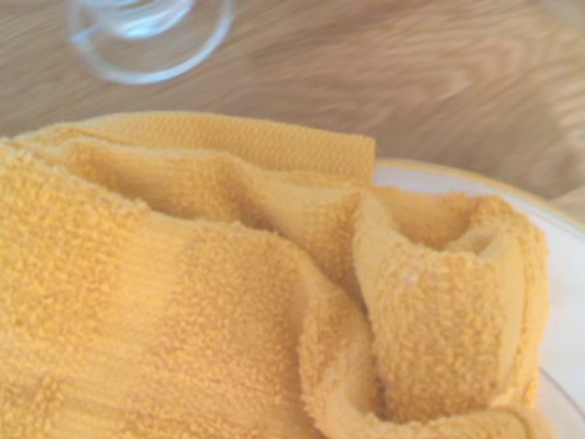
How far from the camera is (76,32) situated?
8.78 inches

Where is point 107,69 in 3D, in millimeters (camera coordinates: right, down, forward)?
(-76, -60, 218)

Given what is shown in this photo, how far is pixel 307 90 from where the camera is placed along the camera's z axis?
0.690 ft

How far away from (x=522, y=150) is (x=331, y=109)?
0.231 ft

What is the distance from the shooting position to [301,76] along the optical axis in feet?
0.696

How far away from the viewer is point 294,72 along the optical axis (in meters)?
0.213

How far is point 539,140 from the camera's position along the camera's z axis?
0.198m

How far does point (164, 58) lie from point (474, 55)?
12.0 centimetres

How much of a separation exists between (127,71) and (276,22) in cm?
6.2

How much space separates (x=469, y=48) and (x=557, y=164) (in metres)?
0.055

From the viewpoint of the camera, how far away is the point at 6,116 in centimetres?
21.4

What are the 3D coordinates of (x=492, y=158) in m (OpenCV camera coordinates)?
(0.069, -0.023, 0.197)

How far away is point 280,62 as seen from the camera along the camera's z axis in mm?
214

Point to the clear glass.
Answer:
[145, 37]

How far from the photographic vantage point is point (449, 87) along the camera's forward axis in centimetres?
20.6
